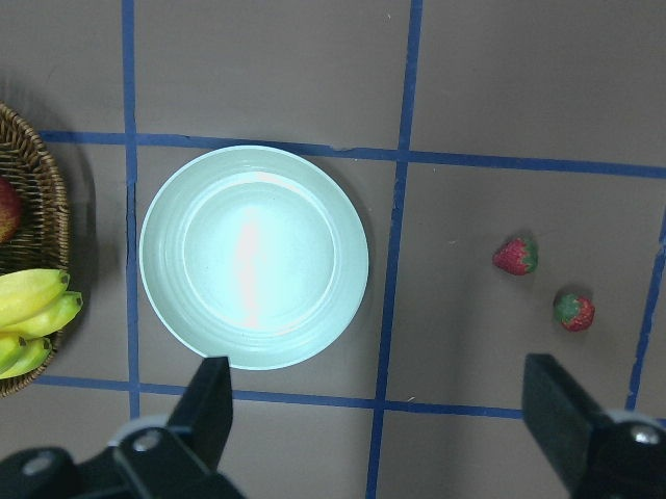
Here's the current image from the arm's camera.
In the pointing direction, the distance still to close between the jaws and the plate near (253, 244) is 0.277 meters.
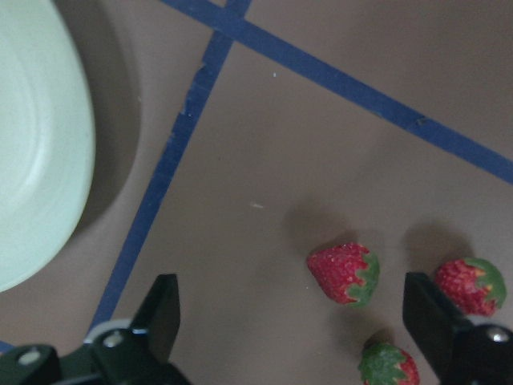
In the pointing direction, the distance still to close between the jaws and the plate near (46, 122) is 0.026 meters.
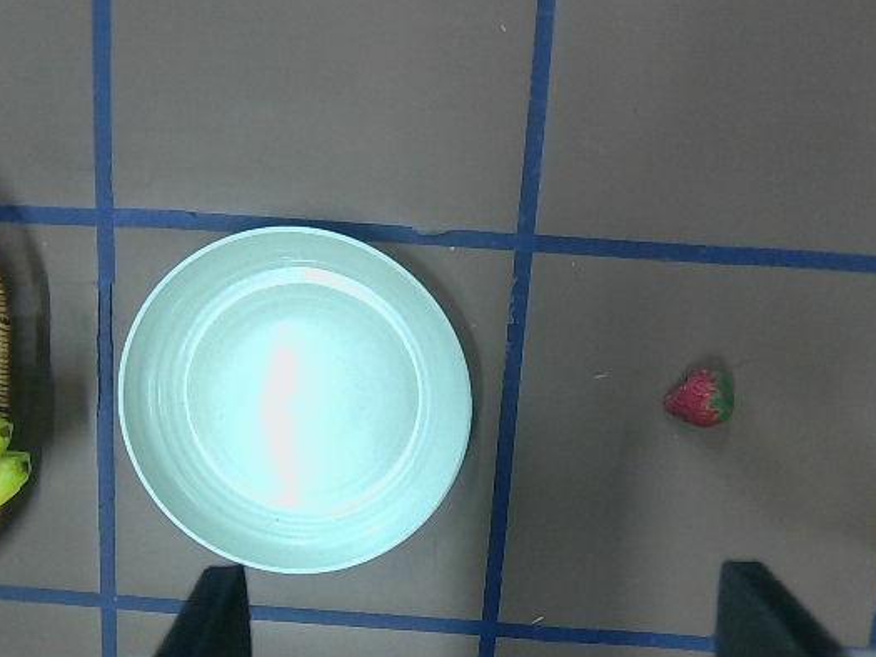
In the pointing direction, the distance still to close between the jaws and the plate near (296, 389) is 0.294 meters.
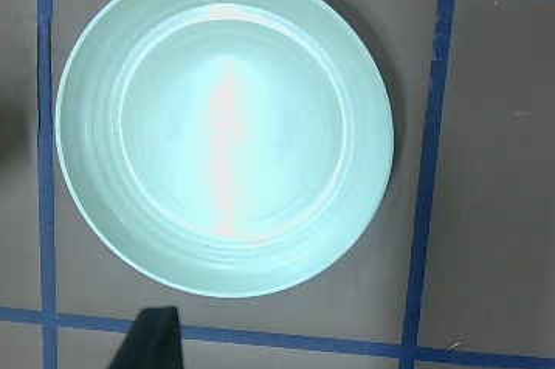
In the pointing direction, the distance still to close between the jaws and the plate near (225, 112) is 0.282 meters.
